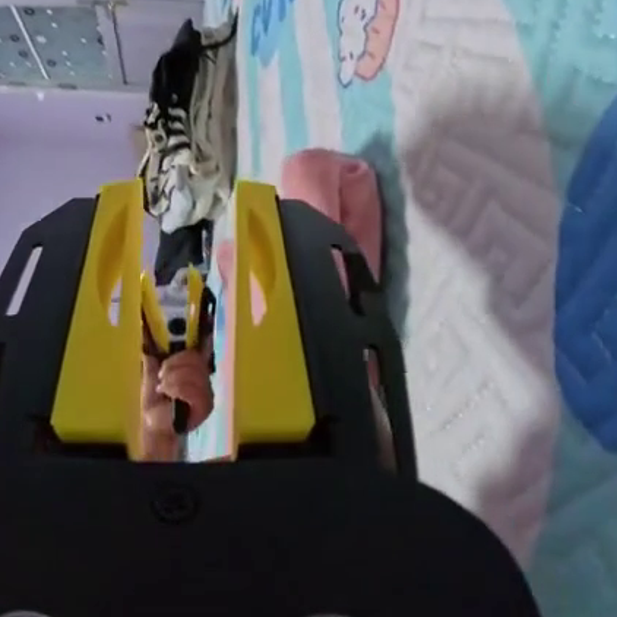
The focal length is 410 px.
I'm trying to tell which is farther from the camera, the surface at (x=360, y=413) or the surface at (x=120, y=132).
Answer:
Looks like the surface at (x=120, y=132).
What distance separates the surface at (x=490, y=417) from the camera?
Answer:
About 11.2 centimeters.
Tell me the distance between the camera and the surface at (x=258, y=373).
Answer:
About 7.5 centimeters from the camera.
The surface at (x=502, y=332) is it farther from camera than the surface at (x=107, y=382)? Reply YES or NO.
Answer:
YES
